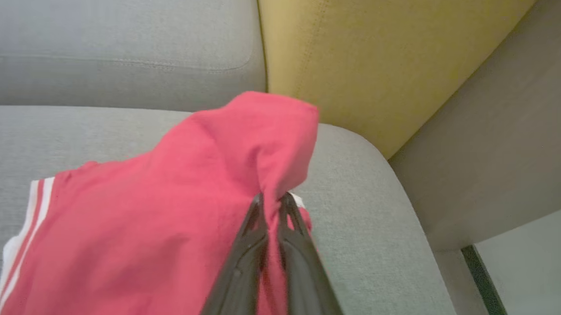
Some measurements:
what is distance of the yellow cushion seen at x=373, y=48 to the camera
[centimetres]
33.5 cm.
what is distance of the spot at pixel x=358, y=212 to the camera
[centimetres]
27.2 cm.
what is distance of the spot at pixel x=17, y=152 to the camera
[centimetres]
21.3 cm.
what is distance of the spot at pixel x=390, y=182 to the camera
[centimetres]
32.8 cm.
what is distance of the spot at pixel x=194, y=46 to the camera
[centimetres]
43.2 cm.
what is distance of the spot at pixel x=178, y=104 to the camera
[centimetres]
42.7 cm.
